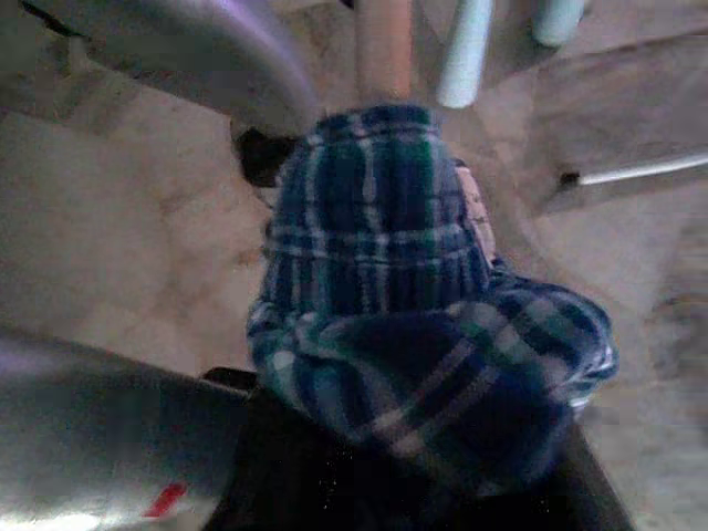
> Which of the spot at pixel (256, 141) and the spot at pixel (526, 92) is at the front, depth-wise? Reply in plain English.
Comparing the spot at pixel (256, 141) and the spot at pixel (526, 92), the smaller distance from the camera belongs to the spot at pixel (256, 141).
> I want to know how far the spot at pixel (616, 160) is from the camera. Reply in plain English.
Relative to the camera, the spot at pixel (616, 160) sits at a depth of 80.1 cm.
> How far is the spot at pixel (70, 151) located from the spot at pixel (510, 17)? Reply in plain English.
Going straight from the spot at pixel (70, 151) to the spot at pixel (510, 17) covers 92.4 cm.
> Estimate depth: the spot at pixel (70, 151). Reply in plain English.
Along the camera's viewing axis, the spot at pixel (70, 151) is 89.0 cm out.
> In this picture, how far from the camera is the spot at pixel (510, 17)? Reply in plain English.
By my estimate, the spot at pixel (510, 17) is 90.6 cm from the camera.
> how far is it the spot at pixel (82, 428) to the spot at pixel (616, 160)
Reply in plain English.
The distance separating the spot at pixel (82, 428) and the spot at pixel (616, 160) is roughly 88.3 cm.
